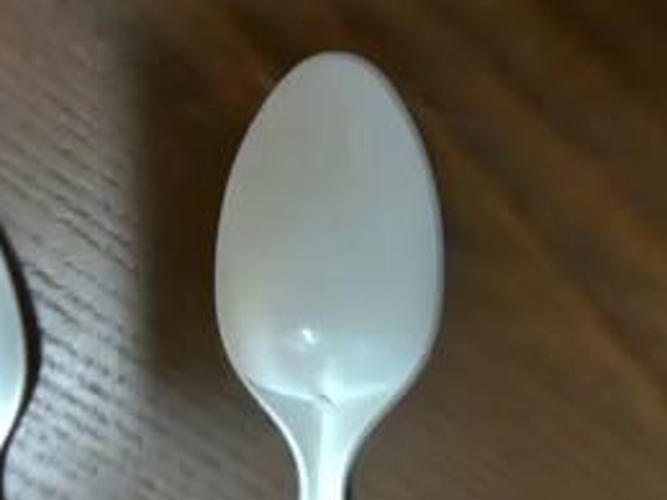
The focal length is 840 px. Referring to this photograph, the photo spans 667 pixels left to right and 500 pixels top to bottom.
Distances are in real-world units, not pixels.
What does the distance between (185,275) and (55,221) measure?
2.3cm

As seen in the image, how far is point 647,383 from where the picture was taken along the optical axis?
5.84 inches

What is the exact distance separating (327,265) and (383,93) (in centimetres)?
2.9

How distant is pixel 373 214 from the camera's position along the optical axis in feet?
0.453

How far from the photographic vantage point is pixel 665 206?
0.466ft

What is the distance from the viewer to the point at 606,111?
0.455 ft

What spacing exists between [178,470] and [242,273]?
39 mm

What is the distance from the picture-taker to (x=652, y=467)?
0.152 meters

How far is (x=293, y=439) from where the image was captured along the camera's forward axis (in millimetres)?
145

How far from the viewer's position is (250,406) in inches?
5.72

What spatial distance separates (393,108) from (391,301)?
1.24 inches

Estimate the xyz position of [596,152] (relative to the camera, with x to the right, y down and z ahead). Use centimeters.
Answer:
(4.4, -1.6, 14.0)

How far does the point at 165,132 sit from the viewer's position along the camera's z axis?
13.6 centimetres

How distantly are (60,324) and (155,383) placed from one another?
1.9cm

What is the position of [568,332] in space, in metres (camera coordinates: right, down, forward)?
(0.041, 0.015, 0.146)

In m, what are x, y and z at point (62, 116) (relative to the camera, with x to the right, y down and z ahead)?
(-0.043, -0.021, 0.134)

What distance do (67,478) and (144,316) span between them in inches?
1.32

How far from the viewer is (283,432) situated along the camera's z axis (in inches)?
5.70
